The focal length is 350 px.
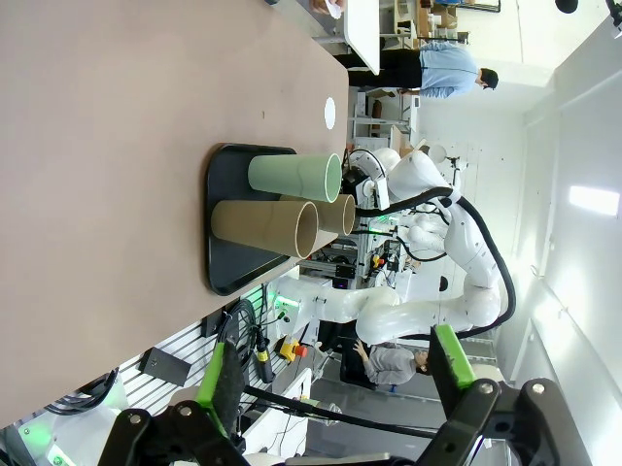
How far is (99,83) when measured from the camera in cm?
31.9

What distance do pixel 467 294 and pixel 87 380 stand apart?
884mm

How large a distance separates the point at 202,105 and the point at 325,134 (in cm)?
55.5

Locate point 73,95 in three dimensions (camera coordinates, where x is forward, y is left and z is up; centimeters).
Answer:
(29.1, 25.1, 15.0)

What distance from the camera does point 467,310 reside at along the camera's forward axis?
0.867 meters

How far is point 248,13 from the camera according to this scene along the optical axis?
552 mm

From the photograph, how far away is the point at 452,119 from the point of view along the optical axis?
453.3 cm

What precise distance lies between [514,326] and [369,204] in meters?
4.572

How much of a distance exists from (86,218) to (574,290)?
394.6 centimetres

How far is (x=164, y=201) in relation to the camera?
45.7 cm

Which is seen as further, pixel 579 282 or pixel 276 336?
pixel 579 282

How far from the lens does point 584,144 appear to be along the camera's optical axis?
9.234ft

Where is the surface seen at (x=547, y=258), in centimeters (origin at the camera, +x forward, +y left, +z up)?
(362.5, -291.1, -26.6)

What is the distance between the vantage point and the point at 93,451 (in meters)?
0.418

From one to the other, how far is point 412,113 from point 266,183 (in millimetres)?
3197

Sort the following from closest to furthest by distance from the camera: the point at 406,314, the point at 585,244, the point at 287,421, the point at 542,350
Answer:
the point at 406,314 → the point at 287,421 → the point at 585,244 → the point at 542,350

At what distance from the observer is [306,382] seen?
1.378m

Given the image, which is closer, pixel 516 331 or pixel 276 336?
pixel 276 336

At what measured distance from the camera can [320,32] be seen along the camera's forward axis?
2.928 metres

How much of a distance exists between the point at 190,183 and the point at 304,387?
3.673 feet

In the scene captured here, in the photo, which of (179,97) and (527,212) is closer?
(179,97)

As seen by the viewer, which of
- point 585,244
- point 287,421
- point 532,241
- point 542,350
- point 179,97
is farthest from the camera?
point 532,241

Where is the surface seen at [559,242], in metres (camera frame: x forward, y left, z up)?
(3.341, -2.868, -0.060)
